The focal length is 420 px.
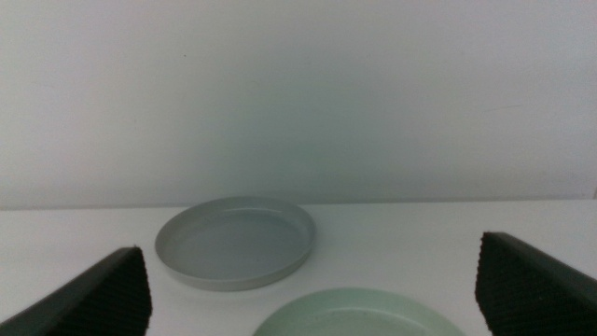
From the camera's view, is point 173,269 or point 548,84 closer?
point 173,269

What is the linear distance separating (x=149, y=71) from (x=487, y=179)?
21.29 inches

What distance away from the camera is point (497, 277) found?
106 mm

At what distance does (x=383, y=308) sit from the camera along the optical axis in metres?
0.405

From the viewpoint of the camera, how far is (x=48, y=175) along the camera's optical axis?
0.642m

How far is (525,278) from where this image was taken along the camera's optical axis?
9.5 cm

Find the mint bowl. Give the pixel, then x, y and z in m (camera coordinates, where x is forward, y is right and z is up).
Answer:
[359,315], at (0.395, 0.057, -0.139)

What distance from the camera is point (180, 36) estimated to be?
57.1 centimetres

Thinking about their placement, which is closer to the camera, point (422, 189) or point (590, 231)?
point (590, 231)

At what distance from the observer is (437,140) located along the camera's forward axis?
64.8 cm

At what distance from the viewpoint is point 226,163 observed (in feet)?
2.138

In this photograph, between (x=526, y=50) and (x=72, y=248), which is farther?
(x=526, y=50)

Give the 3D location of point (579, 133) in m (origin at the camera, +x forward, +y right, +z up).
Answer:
(0.654, 0.433, 0.052)

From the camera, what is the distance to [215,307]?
1.294 ft

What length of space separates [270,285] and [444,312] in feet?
0.562

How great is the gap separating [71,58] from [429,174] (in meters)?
0.549

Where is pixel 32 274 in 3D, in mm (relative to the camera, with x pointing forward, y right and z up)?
(420, -265, -107)

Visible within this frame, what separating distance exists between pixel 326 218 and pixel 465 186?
26.8cm
